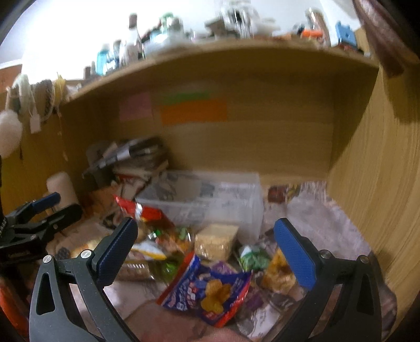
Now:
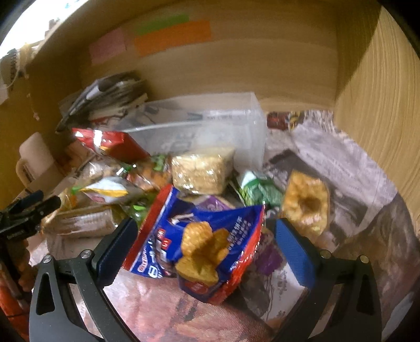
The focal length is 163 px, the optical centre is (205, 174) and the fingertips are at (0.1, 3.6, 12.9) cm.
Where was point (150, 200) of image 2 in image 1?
[179, 262]
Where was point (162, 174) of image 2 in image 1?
[184, 241]
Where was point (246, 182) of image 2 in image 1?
[244, 254]
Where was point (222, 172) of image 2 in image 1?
[229, 248]
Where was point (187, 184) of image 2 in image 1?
[204, 252]
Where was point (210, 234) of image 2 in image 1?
[221, 286]
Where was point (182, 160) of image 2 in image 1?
[202, 237]
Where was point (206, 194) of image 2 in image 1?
[217, 260]
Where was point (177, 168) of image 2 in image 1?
[198, 242]
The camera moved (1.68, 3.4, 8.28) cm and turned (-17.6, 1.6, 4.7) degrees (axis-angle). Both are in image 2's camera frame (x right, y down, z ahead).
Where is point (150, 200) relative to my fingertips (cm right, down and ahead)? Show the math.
In image 1: (179, 262)
Lens distortion: noticeable, but triangulation still works here
Corrected for the turn = (179, 262) rotated by (17.6, -1.6, -4.7) degrees = (182, 207)
Parallax in x = 182 - 150 = 32 px
Pixels from centre = 182 - 205 = -23 px
Depth = (focal length × move right - pixels from centre × move ahead) / parallax = (163 × 1.68 - (-23) × 8.28) / 32 = (273.84 - (-190.44)) / 32 = 464.28 / 32 = 14.5 cm
Right of the camera ≈ -5.2 cm
Down from the camera ≈ 2.4 cm
From the fingertips = (right, down, depth) - fingertips = (-5.2, 2.4, 14.5) - (0.1, 3.6, 12.9) = (-5.3, -1.2, 1.6) cm
Between the fingers? no
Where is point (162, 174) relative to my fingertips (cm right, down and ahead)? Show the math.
In image 1: (184, 241)
Lens distortion: small
Corrected for the turn = (184, 241) rotated by (17.6, -1.6, -4.7) degrees = (184, 189)
Parallax in x = 184 - 162 = 22 px
Pixels from centre = 184 - 205 = -21 px
Depth = (focal length × move right - pixels from centre × move ahead) / parallax = (163 × 1.68 - (-21) × 8.28) / 22 = (273.84 - (-173.88)) / 22 = 447.72 / 22 = 20.4 cm
Right of the camera ≈ -5.6 cm
Down from the camera ≈ 0.0 cm
From the fingertips = (right, down, depth) - fingertips = (-5.6, 0.0, 20.4) - (0.1, 3.6, 12.9) = (-5.7, -3.6, 7.5) cm
Between the fingers? no
